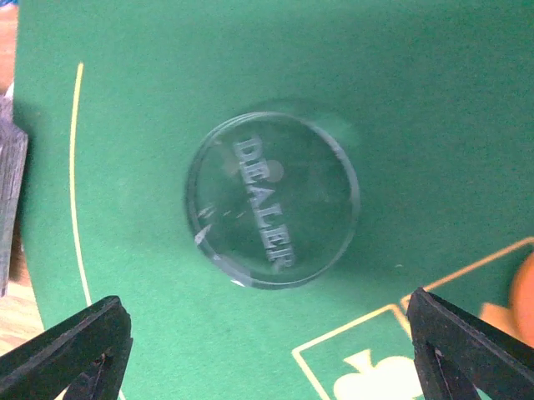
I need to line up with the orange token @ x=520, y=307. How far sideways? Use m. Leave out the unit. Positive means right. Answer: 0.075
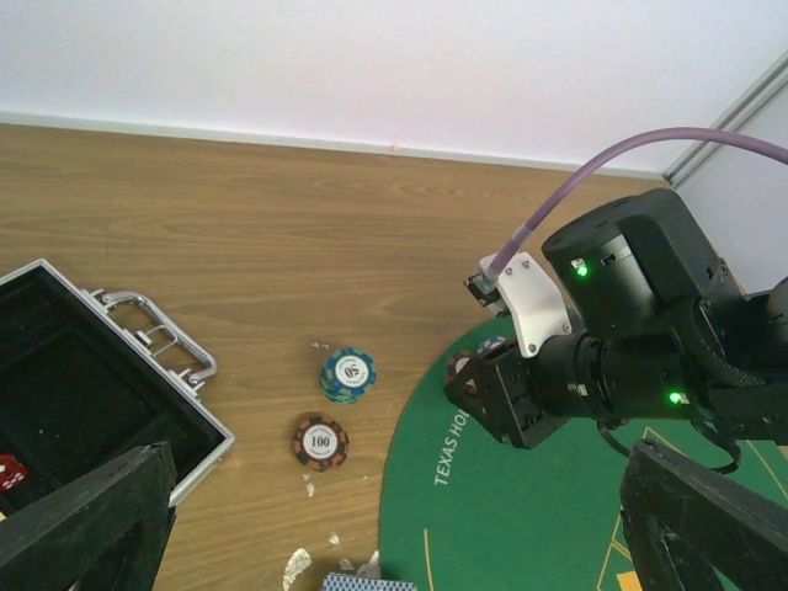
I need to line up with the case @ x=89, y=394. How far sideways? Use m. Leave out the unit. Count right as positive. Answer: -0.214
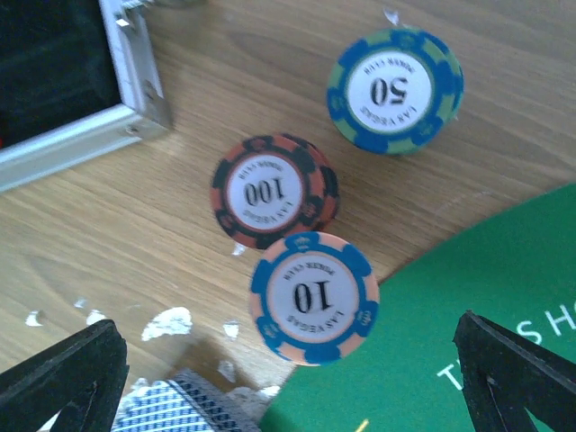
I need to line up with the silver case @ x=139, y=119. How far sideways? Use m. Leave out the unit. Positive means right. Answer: -0.064
